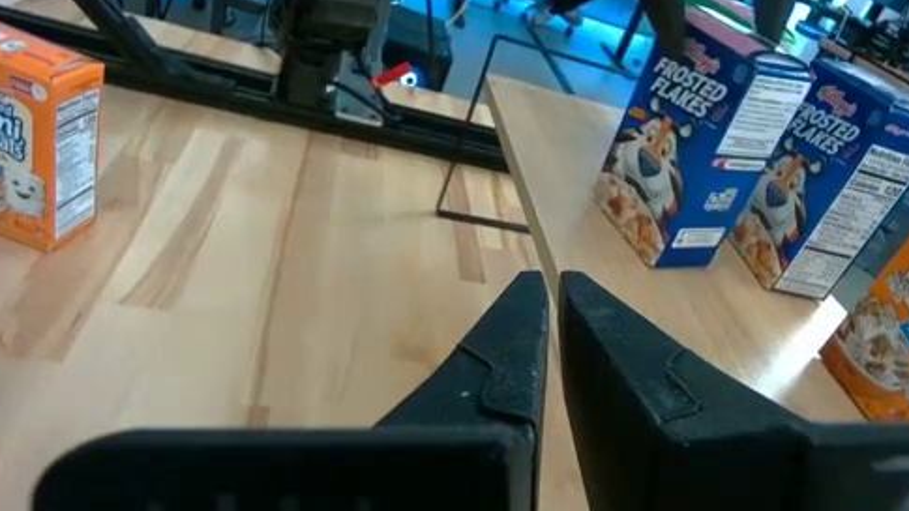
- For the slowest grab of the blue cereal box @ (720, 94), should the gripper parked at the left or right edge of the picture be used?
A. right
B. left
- B. left
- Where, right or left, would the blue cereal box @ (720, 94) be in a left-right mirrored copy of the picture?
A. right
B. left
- B. left
